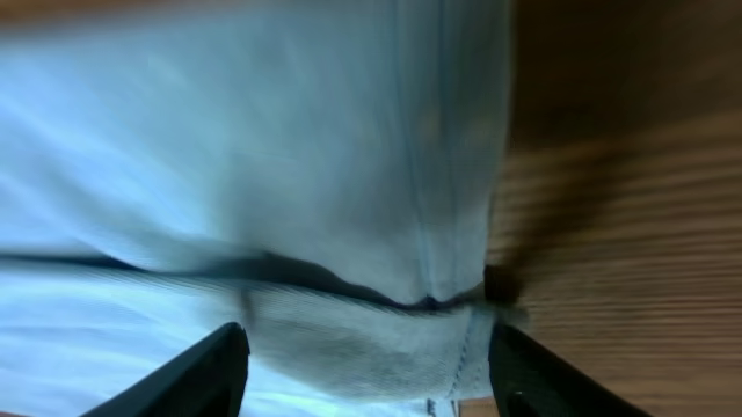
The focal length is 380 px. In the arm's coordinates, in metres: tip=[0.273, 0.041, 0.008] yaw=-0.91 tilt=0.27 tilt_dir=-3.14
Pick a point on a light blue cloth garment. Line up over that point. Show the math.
Light blue cloth garment: at (233, 133)
Spot straight below the gripper: (371, 320)
Error right in the picture ≈ -0.031 m
Error up in the picture ≈ 0.050 m
Picture right, in the arm's axes = (cos(yaw), sin(yaw)) = (cos(-0.91), sin(-0.91)) = (0.614, -0.790)
Picture up, in the arm's axes = (-sin(yaw), cos(yaw)) = (0.790, 0.614)
Move = error right × picture right + error up × picture up = -0.031 × (0.614, -0.790) + 0.050 × (0.790, 0.614) = (0.020, 0.055) m
New position = tip + move = (0.273, 0.041) + (0.020, 0.055) = (0.293, 0.096) m
Length of the move = √(0.020² + 0.055²) = 0.059 m
Lined up to begin with (within 0.02 m)? 0.059 ≥ 0.02, so no
